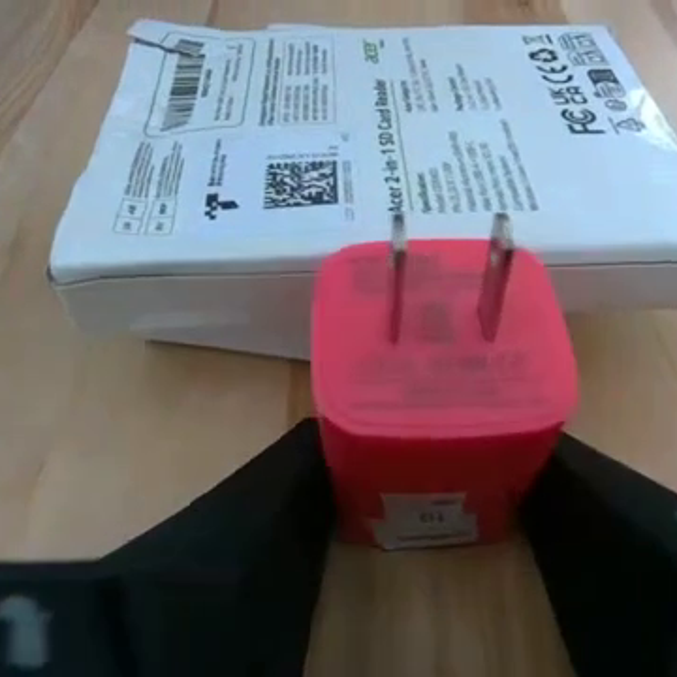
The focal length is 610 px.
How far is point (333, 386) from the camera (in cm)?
6.9
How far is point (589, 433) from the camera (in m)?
0.099
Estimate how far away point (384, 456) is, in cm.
6.9
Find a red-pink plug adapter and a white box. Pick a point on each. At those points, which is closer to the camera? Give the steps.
Red-pink plug adapter: at (442, 360), depth: about 7.1 cm
White box: at (288, 132), depth: about 10.7 cm
Comparison: 7.1 < 10.7
Closer to the camera: red-pink plug adapter
